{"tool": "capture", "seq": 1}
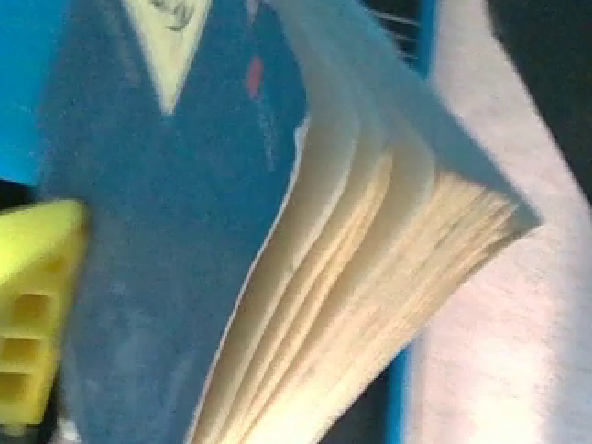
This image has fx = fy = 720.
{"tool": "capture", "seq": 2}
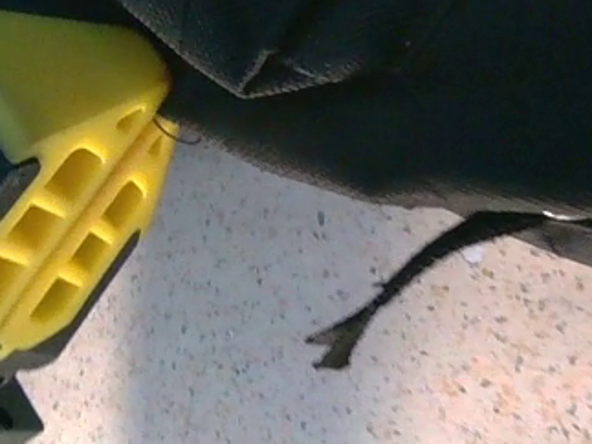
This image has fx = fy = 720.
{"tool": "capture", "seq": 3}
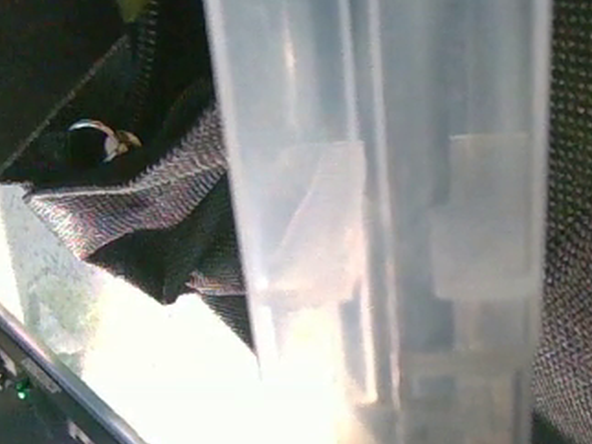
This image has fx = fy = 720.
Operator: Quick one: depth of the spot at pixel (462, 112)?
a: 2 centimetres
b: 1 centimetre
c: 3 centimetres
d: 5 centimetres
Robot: d
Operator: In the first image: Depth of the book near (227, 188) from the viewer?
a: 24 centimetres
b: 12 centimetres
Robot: b
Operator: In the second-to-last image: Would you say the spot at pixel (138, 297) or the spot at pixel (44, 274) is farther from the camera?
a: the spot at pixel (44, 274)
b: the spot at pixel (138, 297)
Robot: b
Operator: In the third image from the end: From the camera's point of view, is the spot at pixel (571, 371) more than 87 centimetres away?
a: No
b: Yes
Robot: a
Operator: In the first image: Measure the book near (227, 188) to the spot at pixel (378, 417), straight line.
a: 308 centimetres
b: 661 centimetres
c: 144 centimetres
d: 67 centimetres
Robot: d
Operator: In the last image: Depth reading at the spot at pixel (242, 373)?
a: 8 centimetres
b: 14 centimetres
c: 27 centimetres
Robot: c
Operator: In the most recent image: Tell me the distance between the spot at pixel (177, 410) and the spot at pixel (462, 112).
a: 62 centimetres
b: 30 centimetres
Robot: b
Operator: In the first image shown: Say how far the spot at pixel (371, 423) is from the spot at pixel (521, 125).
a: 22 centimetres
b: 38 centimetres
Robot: b
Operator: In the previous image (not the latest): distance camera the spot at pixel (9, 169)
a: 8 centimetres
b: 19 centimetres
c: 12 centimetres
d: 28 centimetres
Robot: c
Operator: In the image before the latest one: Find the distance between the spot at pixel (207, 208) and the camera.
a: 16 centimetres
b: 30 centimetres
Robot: b
